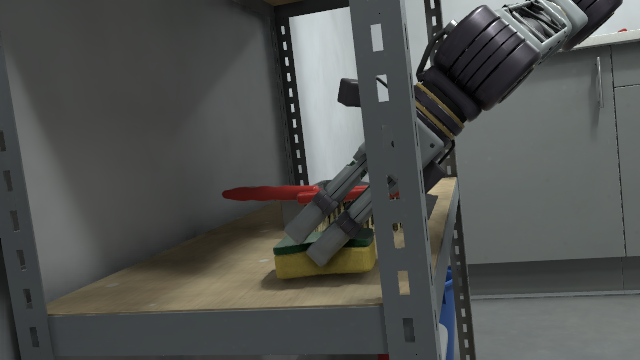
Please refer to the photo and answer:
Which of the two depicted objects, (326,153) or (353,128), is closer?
(326,153)

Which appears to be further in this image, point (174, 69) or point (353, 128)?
point (353, 128)

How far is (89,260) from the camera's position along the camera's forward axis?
0.68m

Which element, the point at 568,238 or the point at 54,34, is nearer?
the point at 54,34

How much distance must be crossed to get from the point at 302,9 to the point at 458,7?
1412 millimetres

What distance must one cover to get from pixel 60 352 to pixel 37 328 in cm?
3.2

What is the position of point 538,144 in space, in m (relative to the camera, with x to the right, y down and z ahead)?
(0.767, -0.125, 1.960)

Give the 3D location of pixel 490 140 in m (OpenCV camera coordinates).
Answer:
(0.611, -0.142, 2.001)

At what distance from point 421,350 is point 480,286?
5.901ft

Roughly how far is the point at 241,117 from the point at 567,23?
2.172 feet

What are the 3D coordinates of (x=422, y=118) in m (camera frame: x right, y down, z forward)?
(0.093, -0.056, 0.508)

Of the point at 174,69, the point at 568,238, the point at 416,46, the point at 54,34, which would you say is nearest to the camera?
the point at 54,34

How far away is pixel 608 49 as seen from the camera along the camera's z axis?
1869mm

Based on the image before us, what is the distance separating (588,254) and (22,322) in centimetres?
188.3

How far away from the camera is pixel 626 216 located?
6.277ft

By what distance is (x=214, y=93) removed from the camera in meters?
1.05

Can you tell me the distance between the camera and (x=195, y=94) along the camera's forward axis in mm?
974

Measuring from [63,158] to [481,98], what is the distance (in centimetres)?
46.9

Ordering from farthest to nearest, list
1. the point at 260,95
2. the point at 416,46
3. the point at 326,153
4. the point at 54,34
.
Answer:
1. the point at 416,46
2. the point at 326,153
3. the point at 260,95
4. the point at 54,34

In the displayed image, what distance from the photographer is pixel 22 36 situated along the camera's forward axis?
1.986ft

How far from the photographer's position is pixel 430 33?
127.2 cm

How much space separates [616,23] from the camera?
236.9 cm

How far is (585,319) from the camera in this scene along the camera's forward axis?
181.2 cm
